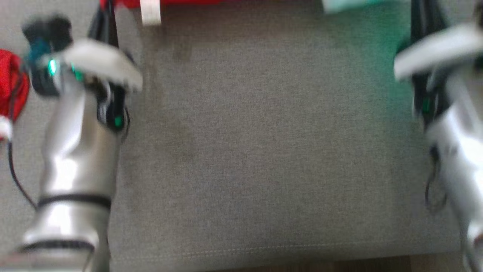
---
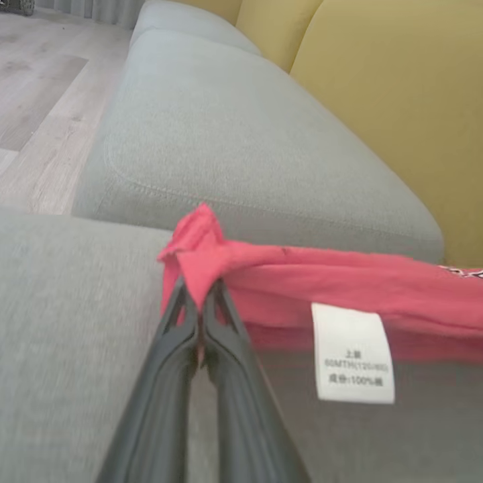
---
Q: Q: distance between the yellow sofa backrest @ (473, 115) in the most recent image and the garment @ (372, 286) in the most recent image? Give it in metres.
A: It's about 0.618 metres.
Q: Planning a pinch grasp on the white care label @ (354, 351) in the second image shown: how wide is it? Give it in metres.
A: Around 0.026 metres, I'd say.
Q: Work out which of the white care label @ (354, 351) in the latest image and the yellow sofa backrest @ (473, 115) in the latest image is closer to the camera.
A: The white care label, I think.
